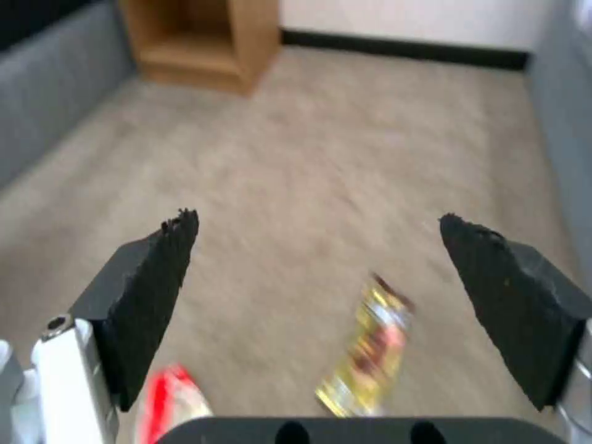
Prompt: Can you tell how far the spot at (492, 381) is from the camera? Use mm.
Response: 447 millimetres

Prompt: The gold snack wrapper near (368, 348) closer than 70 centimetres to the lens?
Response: yes

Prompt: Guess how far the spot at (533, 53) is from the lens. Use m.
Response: 0.888 metres

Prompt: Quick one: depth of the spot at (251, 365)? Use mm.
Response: 475 millimetres

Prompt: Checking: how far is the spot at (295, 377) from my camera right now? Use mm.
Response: 461 millimetres

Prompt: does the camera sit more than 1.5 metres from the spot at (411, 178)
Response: no

